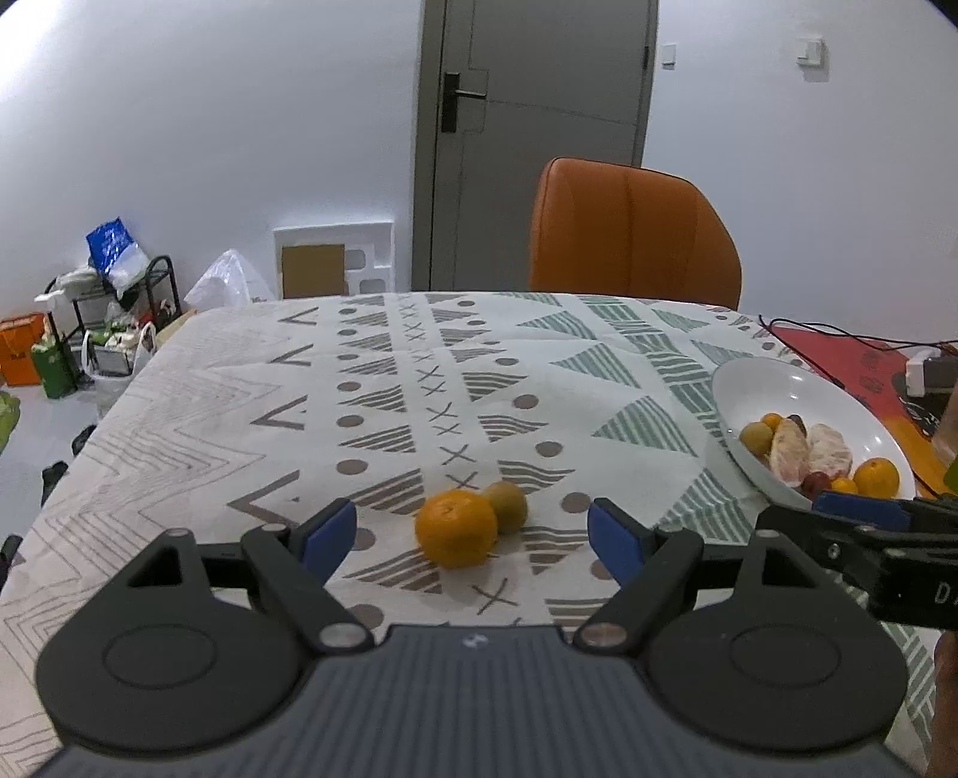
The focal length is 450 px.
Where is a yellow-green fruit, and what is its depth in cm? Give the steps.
Position in the image: (510, 506)
Endpoints: (497, 482), (518, 529)
Span in the image = sqrt((518 - 497)^2 + (529 - 482)^2) = 51 px
Physical span: about 2.8 cm
Distance from the camera = focal length * physical span / span in the image = 450 * 2.8 / 51 = 24.7 cm
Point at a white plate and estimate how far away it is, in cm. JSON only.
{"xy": [749, 387], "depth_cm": 33.3}
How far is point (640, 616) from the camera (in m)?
0.06
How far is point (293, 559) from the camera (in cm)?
8.0
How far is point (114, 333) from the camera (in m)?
1.23
